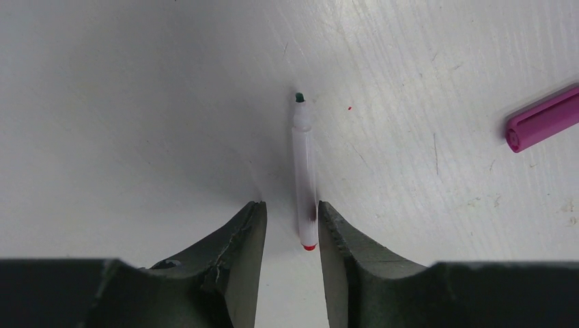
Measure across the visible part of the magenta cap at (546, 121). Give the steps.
Physical size ≈ 1.4 cm
Opposite edges: (538, 105), (552, 134)
Size in pixels = √((552 - 538)² + (134 - 105)²) = 32 px
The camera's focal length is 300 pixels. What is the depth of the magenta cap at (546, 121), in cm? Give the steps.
Depth = focal length · physical size / size in pixels = 300 · 1.4 / 32 = 13.1 cm
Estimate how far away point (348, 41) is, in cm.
11.3
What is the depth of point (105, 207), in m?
0.152
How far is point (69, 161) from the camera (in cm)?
13.7
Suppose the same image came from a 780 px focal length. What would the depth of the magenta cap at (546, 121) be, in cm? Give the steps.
Depth = focal length · physical size / size in pixels = 780 · 1.4 / 32 = 34.1 cm
